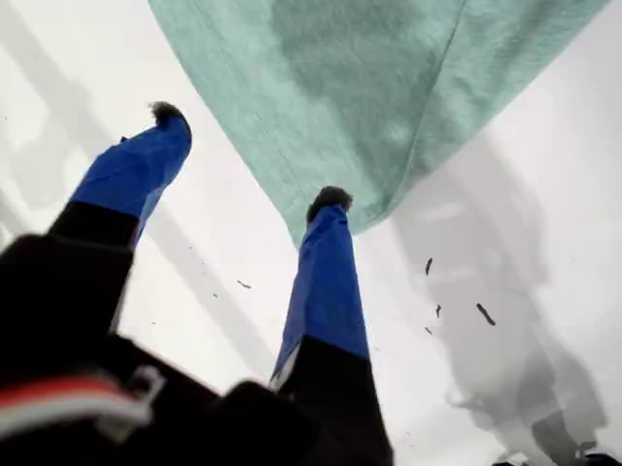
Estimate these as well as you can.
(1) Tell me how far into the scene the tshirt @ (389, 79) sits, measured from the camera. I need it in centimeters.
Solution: about 22.3 centimeters
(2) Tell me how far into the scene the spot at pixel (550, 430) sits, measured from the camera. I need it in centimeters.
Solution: about 29.7 centimeters
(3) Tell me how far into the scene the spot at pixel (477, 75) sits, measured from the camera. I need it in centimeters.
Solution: about 20.6 centimeters
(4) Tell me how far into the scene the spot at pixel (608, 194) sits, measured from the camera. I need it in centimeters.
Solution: about 21.2 centimeters
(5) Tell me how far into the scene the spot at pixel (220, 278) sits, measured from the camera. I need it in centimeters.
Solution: about 33.7 centimeters
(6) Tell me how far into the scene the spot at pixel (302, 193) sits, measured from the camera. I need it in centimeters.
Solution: about 27.2 centimeters
